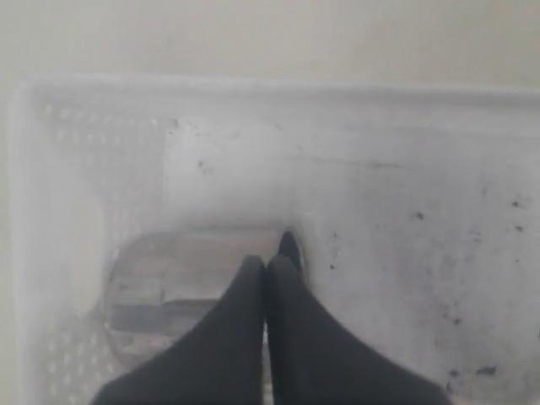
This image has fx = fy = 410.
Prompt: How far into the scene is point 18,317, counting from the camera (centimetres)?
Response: 29.1 centimetres

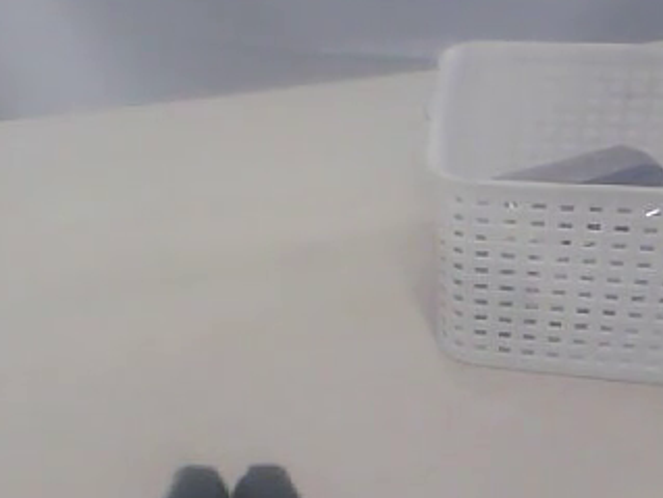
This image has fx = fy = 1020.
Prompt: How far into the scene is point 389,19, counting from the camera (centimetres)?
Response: 82.0 centimetres

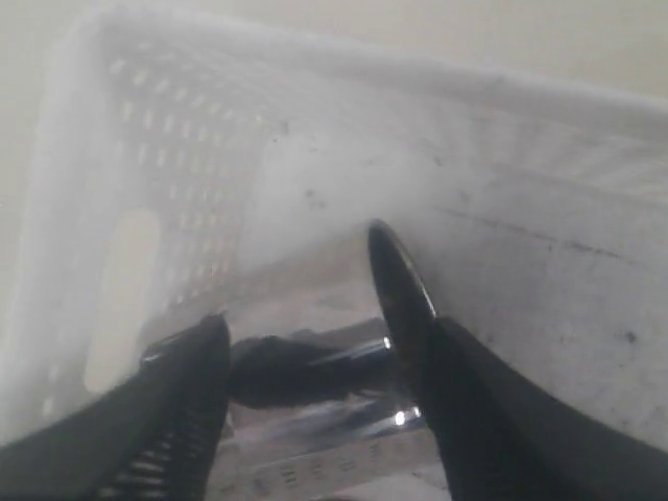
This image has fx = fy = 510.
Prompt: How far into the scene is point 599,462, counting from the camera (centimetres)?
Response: 6.0 centimetres

